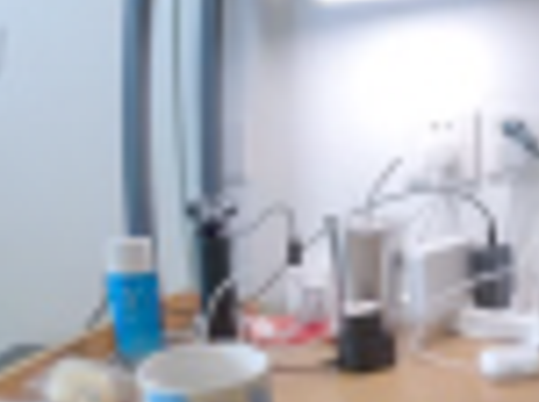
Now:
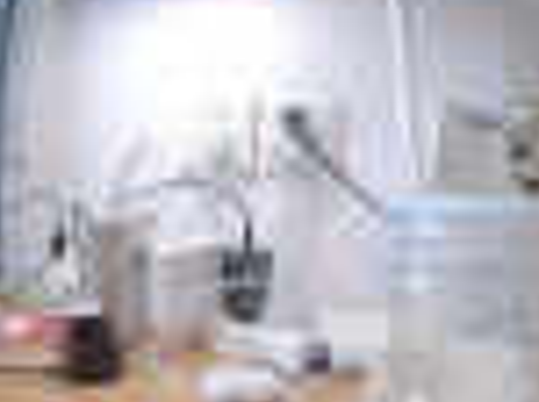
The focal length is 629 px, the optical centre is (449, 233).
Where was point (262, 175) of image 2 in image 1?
[486, 180]
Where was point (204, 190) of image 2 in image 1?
[448, 196]
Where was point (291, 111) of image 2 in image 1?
[508, 122]
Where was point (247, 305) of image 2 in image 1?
[499, 293]
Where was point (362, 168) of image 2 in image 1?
out of view
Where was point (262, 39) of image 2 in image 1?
[476, 60]
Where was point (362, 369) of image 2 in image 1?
out of view
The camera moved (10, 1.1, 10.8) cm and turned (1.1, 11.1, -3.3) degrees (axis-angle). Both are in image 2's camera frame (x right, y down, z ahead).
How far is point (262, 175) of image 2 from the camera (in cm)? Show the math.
Same point in image 1: (486, 180)
Lens distortion: too large to triangulate
Estimated depth ≈ 63.8 cm
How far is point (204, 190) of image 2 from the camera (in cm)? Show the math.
Same point in image 1: (448, 196)
Lens distortion: too large to triangulate
Estimated depth ≈ 62.8 cm
